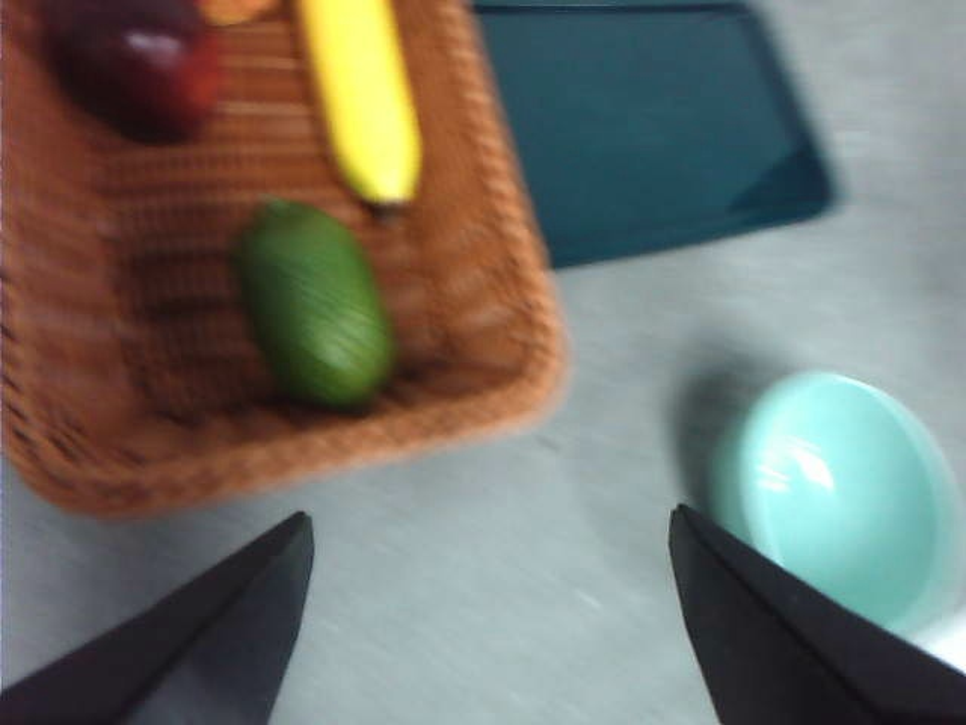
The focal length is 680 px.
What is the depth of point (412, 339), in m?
0.318
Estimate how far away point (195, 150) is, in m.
0.304
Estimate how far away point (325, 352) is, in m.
0.253
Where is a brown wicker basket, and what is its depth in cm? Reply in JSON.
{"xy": [142, 407], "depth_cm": 27.3}
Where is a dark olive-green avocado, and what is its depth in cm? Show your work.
Position in the image: (317, 313)
Edge pixels: (277, 199), (348, 407)
Size in pixels = √((348 − 277)² + (407 − 199)²) = 220 px
Actual size ≈ 8.6 cm
Distance = focal length × actual size ÷ size in pixels = 680 × 8.6 ÷ 220 = 26.6 cm
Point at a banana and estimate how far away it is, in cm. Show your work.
Position in the image: (353, 49)
Edge pixels: (323, 108), (410, 89)
Size in pixels = √((410 − 323)² + (108 − 89)²) = 89 px
Actual size ≈ 3.9 cm
Distance = focal length × actual size ÷ size in pixels = 680 × 3.9 ÷ 89 = 29.8 cm
